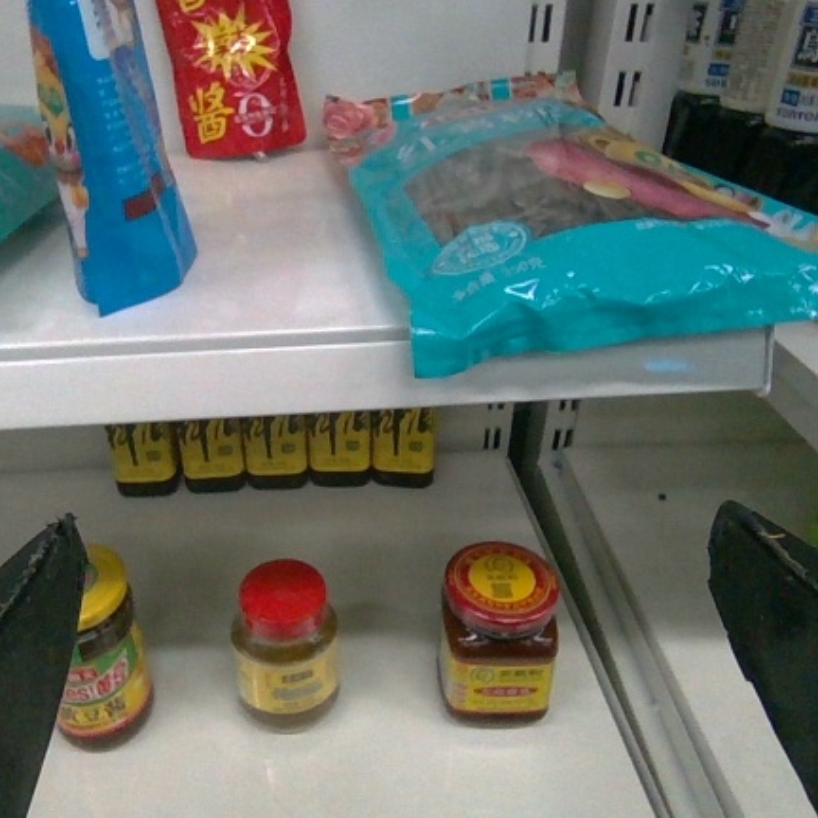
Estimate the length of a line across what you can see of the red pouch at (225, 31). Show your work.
Real span ≈ 9.3 cm
Edges: (168, 44), (290, 18)
Apparent span = √((290 - 168)² + (44 - 18)²) = 125 px
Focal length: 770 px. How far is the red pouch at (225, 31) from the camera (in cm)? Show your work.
Distance from the camera = focal length · real span / apparent span = 770 · 9.3 / 125 = 57.3 cm
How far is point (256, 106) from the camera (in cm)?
57.6
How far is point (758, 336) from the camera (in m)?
0.31
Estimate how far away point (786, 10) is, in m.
0.47
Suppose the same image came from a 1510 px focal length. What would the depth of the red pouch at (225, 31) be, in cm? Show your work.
Distance from the camera = focal length · real span / apparent span = 1510 · 9.3 / 125 = 112.3 cm
